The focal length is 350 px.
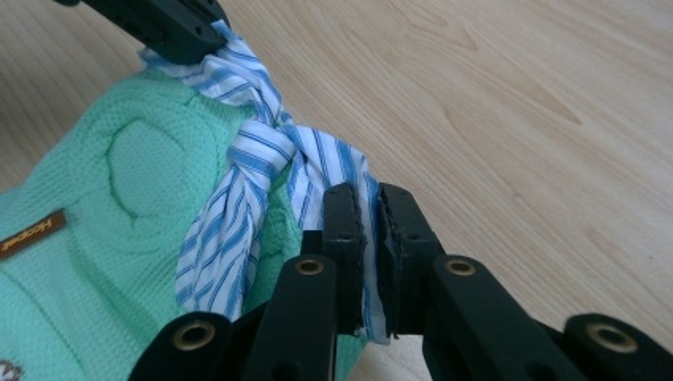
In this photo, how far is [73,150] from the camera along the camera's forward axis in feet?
0.491

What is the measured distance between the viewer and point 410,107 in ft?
0.610

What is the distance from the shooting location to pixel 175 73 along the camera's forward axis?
0.464ft

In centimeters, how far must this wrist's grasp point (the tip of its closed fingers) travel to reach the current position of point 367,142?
7.2

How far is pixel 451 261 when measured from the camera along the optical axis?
0.074 meters

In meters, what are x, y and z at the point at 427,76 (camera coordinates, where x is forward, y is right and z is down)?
(0.195, 0.053, -0.065)

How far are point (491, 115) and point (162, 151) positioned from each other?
164mm

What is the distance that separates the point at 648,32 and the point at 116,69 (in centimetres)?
32.1

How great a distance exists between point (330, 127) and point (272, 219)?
0.085m

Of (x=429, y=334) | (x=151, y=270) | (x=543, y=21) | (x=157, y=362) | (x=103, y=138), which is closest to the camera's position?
(x=157, y=362)

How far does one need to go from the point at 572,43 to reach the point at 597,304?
15.6cm

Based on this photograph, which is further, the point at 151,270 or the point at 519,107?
the point at 519,107

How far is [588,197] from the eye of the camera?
0.168 m

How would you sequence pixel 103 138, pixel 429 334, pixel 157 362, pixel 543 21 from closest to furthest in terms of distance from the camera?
pixel 157 362, pixel 429 334, pixel 103 138, pixel 543 21

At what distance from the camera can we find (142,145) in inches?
5.78

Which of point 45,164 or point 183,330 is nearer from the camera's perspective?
point 183,330

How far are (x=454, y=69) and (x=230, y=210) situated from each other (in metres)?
0.161

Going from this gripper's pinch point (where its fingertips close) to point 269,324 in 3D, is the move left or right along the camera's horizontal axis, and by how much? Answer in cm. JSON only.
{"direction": "left", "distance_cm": 2.0}

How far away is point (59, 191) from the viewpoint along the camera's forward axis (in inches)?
5.84

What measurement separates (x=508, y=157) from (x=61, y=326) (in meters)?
0.213

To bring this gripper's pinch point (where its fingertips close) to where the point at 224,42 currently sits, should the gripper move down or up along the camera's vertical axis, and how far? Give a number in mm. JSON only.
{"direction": "up", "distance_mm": 66}

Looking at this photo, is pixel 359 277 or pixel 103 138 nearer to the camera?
pixel 359 277

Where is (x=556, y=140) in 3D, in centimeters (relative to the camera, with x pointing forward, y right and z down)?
(18.1, 11.7, -2.7)

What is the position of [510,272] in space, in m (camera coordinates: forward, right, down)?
(0.152, 0.078, 0.036)

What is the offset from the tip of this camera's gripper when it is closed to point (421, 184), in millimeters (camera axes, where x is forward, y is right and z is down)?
(56, 33, -11)

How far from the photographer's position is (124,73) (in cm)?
18.8

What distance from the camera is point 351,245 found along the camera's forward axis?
0.076 m
